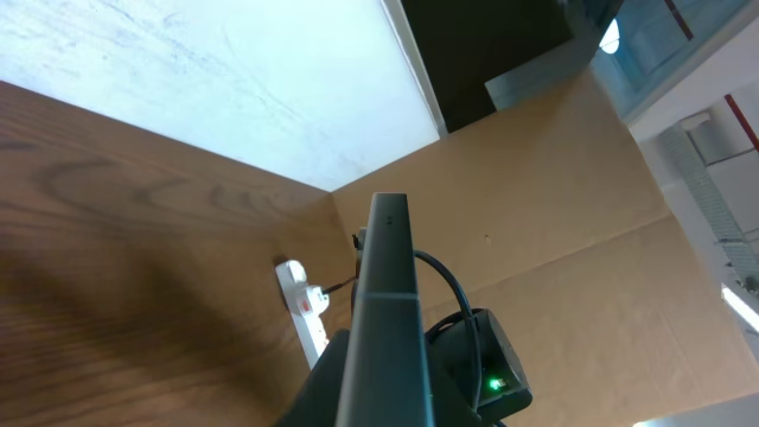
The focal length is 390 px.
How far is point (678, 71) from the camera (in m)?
1.801
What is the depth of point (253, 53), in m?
0.464
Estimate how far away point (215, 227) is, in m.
0.575
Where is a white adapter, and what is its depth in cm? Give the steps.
Position in the image: (306, 300)
Edges: (291, 317), (327, 304)
Size in the image = √((327 − 291)² + (317 − 304)²) = 38 px
Real size ≈ 6.5 cm
Distance from the camera = focal length × real size / size in the image = 390 × 6.5 / 38 = 66.7 cm
